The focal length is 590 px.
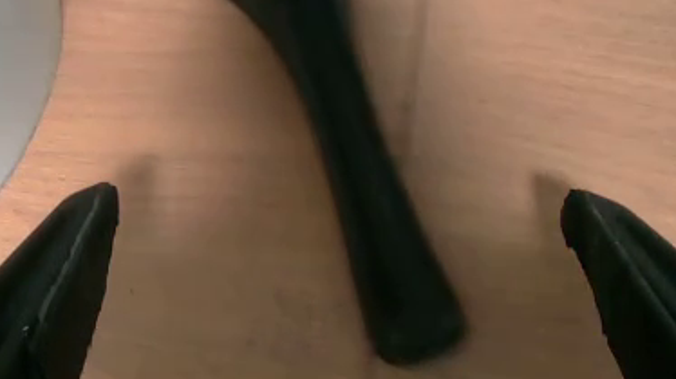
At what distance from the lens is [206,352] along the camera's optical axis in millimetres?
152

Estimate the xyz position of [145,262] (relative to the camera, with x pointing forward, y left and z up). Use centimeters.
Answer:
(15.7, 5.3, -2.0)

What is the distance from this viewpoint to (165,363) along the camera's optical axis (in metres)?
0.151

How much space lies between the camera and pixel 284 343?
5.95 inches

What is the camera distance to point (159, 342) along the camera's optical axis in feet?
0.501

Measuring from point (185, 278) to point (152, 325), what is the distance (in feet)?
0.051

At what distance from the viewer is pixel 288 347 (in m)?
0.151

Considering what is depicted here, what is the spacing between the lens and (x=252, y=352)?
0.496ft

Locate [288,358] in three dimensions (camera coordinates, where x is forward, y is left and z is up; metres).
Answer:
(0.151, 0.013, -0.044)

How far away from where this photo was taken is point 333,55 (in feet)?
0.511

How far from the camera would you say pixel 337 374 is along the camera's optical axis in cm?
15.0

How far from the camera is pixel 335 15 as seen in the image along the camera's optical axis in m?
0.159

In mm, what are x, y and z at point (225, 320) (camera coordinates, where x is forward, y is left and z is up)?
(153, 30, -35)
